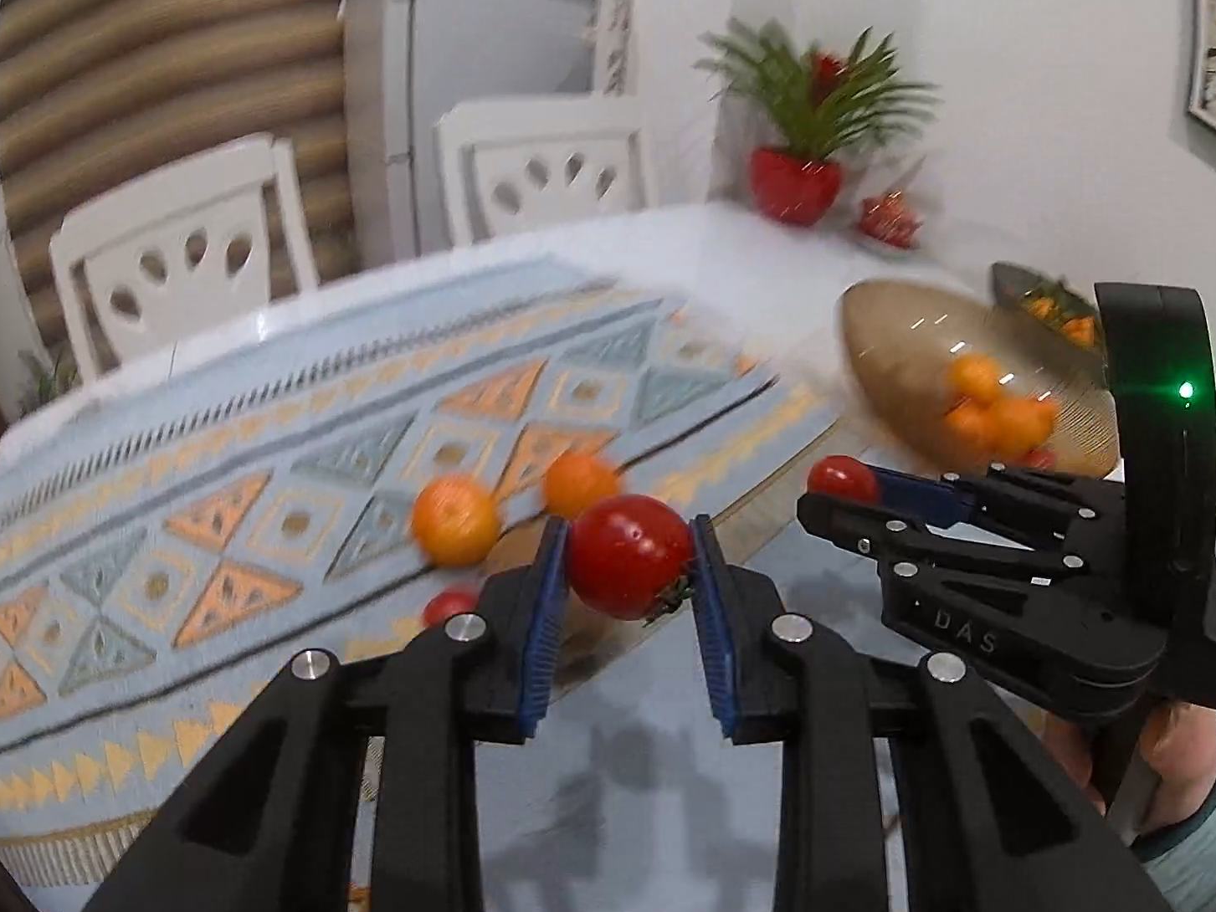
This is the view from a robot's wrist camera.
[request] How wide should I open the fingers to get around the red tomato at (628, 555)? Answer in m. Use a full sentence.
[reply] The width of the red tomato at (628, 555) is 0.026 meters.
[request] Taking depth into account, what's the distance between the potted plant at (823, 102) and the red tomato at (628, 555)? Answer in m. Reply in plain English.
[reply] Straight-line distance, the potted plant at (823, 102) to the red tomato at (628, 555): 0.764 meters.
